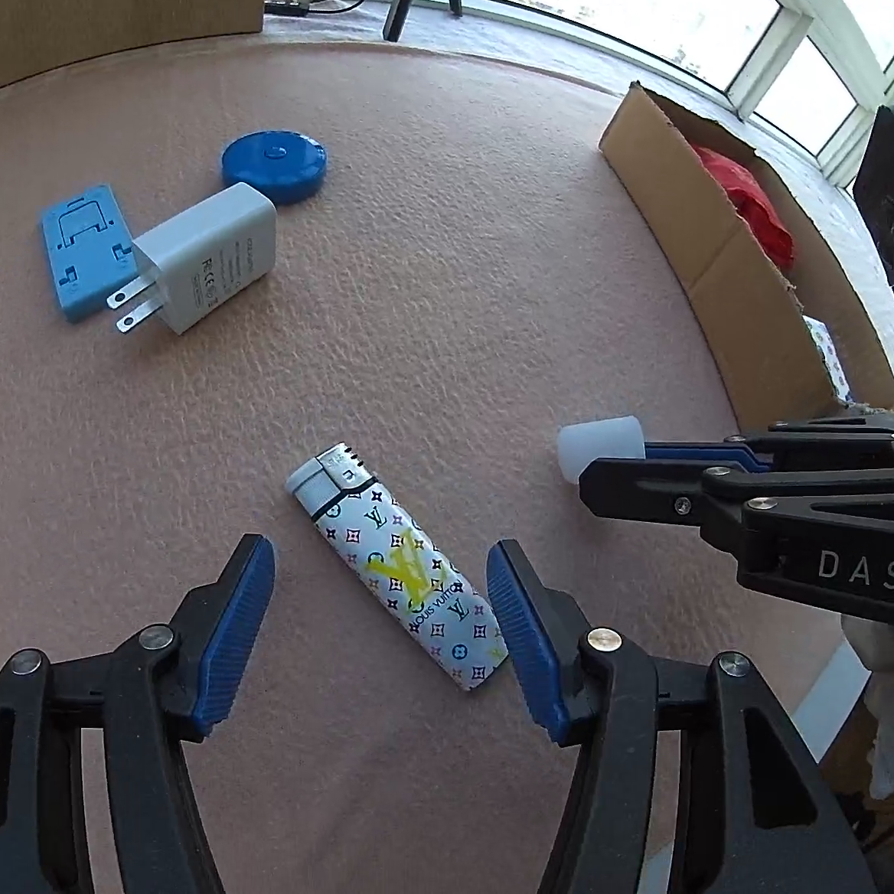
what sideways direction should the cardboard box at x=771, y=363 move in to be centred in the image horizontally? left
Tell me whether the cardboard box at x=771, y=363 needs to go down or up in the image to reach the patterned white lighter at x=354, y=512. down
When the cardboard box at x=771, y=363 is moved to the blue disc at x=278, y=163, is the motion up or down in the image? up
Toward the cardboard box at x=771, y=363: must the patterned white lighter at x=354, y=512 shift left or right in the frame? right
